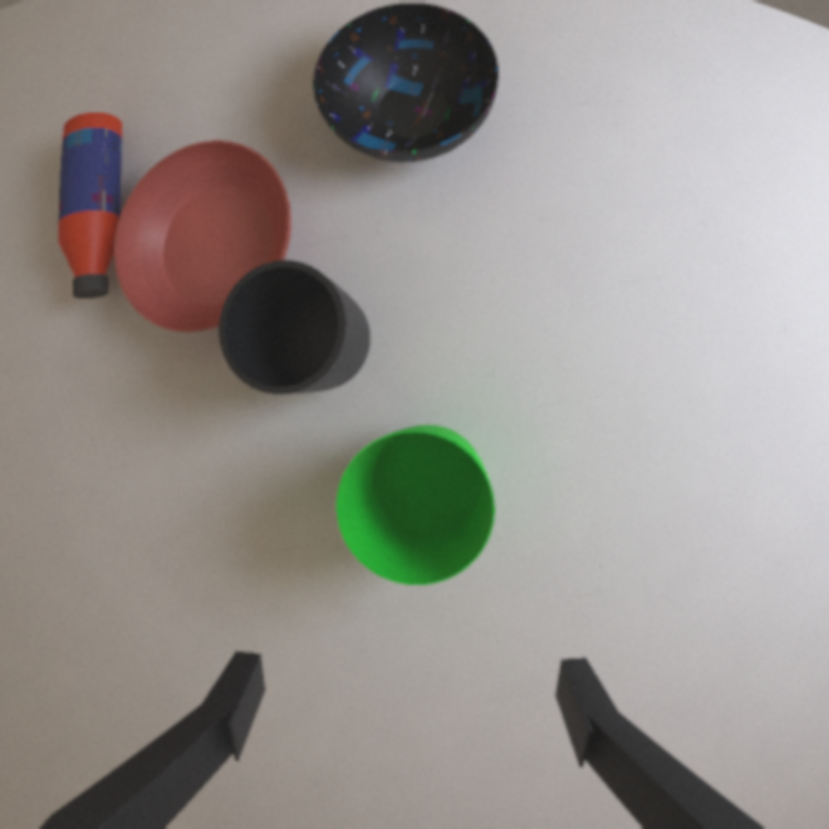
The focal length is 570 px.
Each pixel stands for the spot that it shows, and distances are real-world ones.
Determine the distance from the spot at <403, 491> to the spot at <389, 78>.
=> 12in
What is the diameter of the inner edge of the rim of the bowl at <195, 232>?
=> 5in
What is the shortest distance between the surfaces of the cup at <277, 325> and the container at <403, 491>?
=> 2in
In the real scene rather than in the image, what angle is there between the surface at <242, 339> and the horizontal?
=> 90°
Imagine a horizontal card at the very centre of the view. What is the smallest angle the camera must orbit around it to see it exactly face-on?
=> 6°
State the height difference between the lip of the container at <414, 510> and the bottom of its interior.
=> 4in
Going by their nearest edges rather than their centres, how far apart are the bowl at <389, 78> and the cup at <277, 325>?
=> 3in
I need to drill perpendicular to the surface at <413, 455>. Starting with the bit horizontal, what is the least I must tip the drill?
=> 90°
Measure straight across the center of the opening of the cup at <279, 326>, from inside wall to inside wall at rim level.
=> 3in
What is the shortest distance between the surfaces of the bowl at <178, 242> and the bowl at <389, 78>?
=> 2in
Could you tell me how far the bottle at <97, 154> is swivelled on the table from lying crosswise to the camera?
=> 83°
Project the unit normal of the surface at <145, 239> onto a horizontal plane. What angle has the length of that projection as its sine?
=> 50°
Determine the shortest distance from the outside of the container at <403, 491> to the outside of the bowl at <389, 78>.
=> 7in
